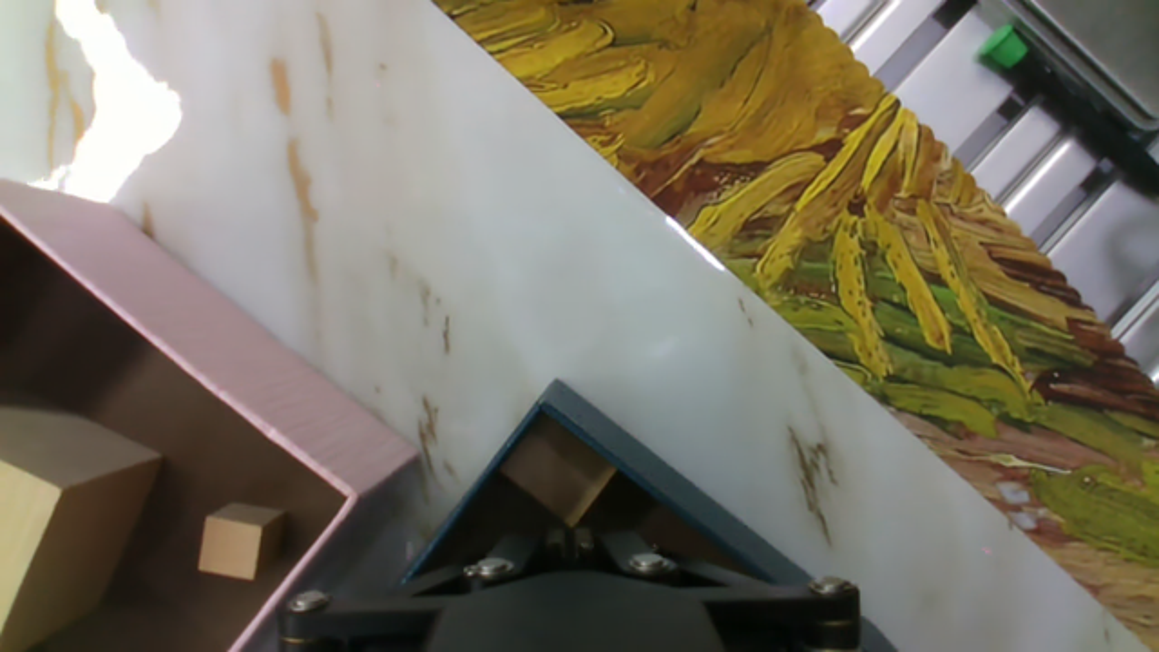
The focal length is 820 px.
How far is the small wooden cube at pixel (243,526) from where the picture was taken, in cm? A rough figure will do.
27 centimeters
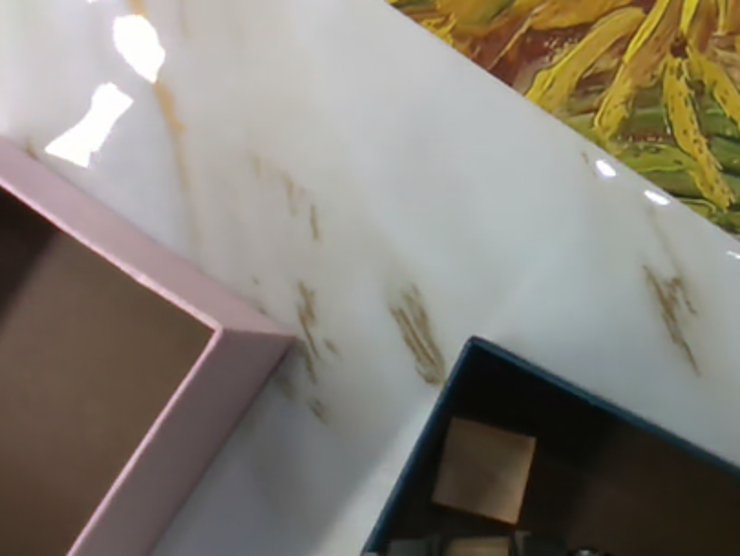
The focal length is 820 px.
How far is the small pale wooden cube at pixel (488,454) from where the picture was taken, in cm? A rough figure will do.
28 centimeters
